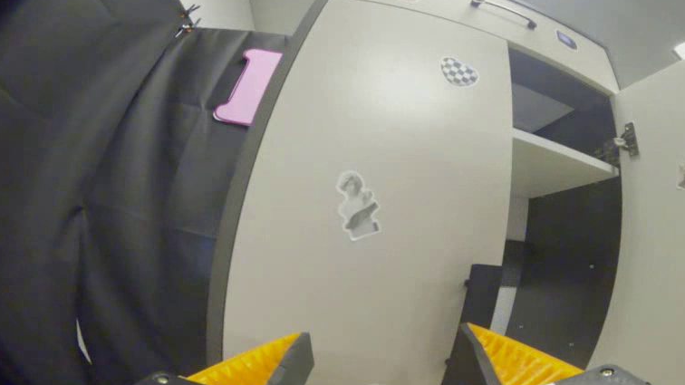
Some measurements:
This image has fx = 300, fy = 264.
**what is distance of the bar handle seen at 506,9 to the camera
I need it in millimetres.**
The camera is 323 millimetres from the bar handle seen at 506,9.

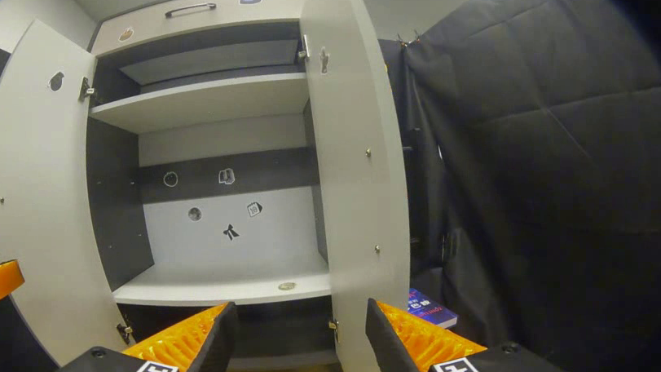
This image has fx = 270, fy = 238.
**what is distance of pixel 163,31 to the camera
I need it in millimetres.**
The camera is 358 millimetres from pixel 163,31.

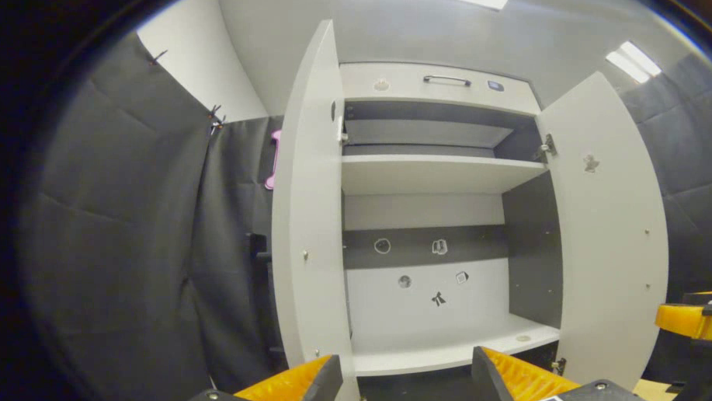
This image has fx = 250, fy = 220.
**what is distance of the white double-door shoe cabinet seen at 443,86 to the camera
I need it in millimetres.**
The camera is 226 millimetres from the white double-door shoe cabinet seen at 443,86.

